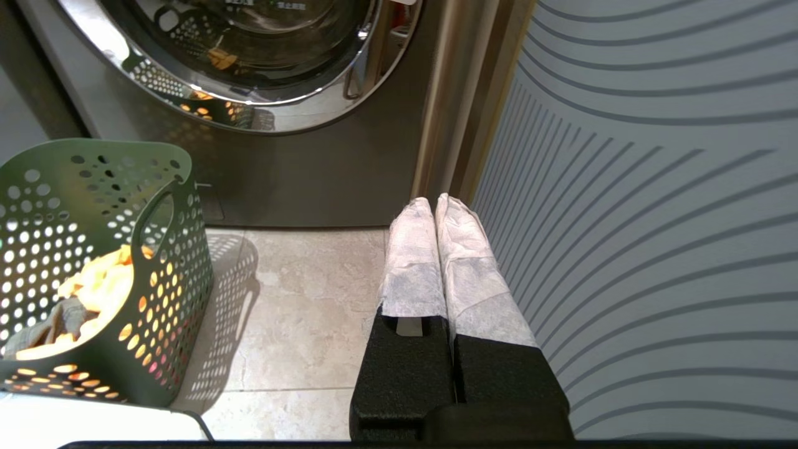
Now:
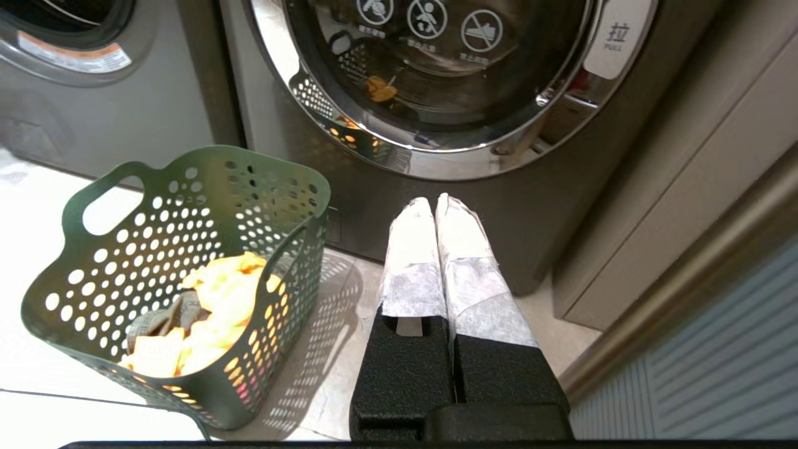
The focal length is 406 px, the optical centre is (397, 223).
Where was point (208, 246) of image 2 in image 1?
[78, 251]
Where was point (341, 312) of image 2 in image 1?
[242, 282]
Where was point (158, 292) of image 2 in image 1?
[30, 306]
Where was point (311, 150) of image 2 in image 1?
[167, 133]
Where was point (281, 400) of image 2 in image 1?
[200, 373]
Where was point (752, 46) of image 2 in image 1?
out of view
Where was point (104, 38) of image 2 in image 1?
out of view
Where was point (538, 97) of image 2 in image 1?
[360, 33]
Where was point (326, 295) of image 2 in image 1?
[223, 271]
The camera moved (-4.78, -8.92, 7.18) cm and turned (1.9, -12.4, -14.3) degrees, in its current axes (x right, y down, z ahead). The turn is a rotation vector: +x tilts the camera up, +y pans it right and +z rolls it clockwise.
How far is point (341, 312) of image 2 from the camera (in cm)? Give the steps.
In image 1: (242, 282)
Lens distortion: small
Without the rotation = (242, 282) rotated by (-1.9, 12.4, 14.3) degrees = (325, 264)
Disparity in y = 264 - 312 = -48 px
Pixels from centre = 264 - 223 = 41 px
Depth = (focal length · move down - pixels from centre · move ahead) / disparity = (406 · (-8.92) - 41 · 7.18) / (-48) = (-3621.52 - 294.38) / (-48) = -3915.9 / (-48) = 81.6 cm
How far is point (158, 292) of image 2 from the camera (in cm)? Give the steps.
In image 1: (30, 306)
Lens distortion: small
Without the rotation = (30, 306) rotated by (-1.9, 12.4, 14.3) degrees = (155, 237)
Disparity in y = 237 - 292 = -55 px
Pixels from centre = 237 - 223 = 14 px
Depth = (focal length · move down - pixels from centre · move ahead) / disparity = (406 · (-8.92) - 14 · 7.18) / (-55) = (-3621.52 - 100.52) / (-55) = -3722.04 / (-55) = 67.7 cm
